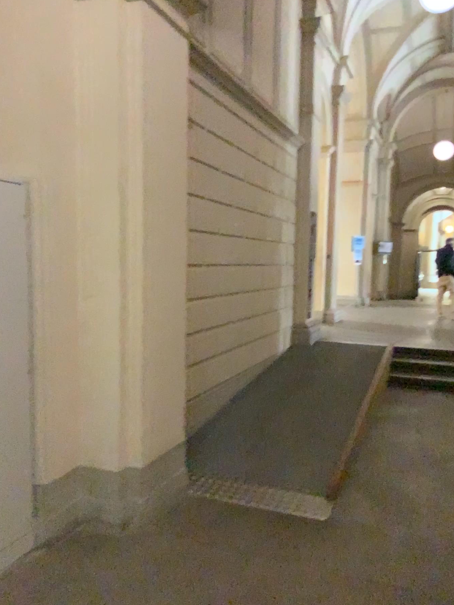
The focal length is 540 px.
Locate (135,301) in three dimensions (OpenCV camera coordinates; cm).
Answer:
(-51, -1, 299)

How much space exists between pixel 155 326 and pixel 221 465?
4.25ft

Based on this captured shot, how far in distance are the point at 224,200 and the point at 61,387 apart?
98.9 inches

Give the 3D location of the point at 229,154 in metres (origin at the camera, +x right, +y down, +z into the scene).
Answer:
(0.02, -1.35, 4.92)

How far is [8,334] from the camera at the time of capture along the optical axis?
257 centimetres

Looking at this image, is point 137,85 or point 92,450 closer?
point 137,85

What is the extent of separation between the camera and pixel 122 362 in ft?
9.78

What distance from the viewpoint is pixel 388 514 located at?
323 centimetres

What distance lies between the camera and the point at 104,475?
10.0 feet

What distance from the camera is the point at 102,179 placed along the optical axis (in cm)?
290

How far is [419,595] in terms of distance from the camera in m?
2.45

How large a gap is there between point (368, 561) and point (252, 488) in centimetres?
98

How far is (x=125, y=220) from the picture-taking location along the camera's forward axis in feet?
9.58

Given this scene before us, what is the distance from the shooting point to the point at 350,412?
496cm

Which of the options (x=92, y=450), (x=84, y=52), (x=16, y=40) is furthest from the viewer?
(x=92, y=450)

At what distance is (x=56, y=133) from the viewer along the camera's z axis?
2.78 m

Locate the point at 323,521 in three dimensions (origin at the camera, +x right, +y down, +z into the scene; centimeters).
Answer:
(56, 128, 314)

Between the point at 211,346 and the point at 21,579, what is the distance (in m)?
2.52

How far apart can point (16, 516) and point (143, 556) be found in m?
0.66

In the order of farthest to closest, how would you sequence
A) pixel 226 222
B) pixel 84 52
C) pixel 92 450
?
pixel 226 222
pixel 92 450
pixel 84 52

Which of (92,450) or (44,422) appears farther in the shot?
(92,450)

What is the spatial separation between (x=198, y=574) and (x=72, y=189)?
6.80ft

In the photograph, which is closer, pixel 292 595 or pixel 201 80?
pixel 292 595
